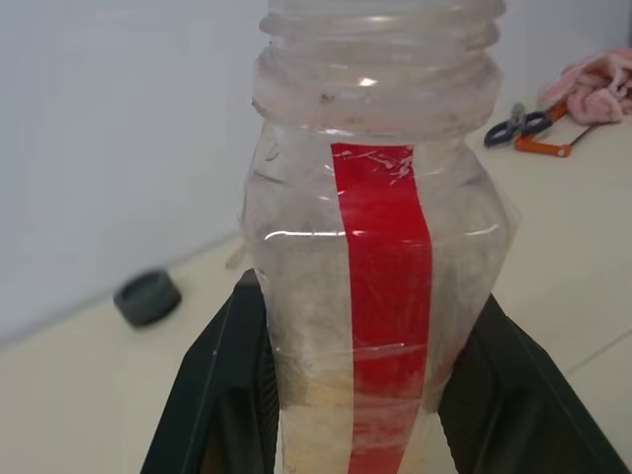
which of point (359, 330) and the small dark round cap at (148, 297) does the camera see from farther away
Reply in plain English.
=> Checking point (359, 330) against the small dark round cap at (148, 297), the farther from the camera turns out to be the small dark round cap at (148, 297).
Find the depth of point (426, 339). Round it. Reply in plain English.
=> Measured from the camera, point (426, 339) is 6 centimetres away.
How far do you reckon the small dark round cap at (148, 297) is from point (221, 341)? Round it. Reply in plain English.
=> Between the small dark round cap at (148, 297) and point (221, 341), the distance is 36 centimetres.
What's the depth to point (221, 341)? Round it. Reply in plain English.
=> The camera is separated from point (221, 341) by 6 centimetres.
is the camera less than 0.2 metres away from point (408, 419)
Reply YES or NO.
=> YES
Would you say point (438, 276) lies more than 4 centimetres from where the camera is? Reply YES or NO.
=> YES
